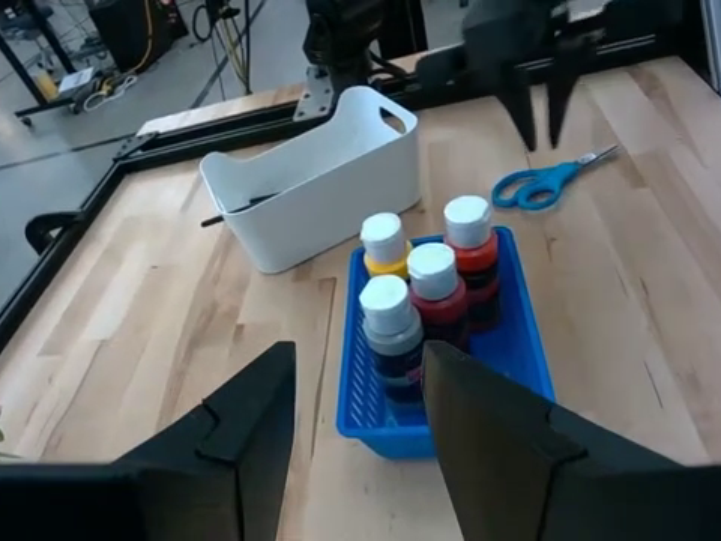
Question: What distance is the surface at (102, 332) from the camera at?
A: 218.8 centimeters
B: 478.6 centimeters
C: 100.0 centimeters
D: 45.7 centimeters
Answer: D: 45.7 centimeters

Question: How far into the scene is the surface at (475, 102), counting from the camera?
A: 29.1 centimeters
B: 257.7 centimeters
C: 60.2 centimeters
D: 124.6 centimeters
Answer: C: 60.2 centimeters

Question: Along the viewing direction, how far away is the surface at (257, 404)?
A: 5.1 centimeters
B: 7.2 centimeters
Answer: B: 7.2 centimeters

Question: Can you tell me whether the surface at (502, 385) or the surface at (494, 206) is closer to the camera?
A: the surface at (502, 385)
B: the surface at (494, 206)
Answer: A: the surface at (502, 385)

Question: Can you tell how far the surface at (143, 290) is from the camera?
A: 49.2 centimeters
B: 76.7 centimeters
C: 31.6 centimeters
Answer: A: 49.2 centimeters

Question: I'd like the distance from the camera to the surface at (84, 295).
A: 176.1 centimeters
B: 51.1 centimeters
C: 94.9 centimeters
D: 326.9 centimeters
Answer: B: 51.1 centimeters

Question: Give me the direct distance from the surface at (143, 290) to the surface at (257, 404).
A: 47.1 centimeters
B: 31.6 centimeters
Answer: A: 47.1 centimeters

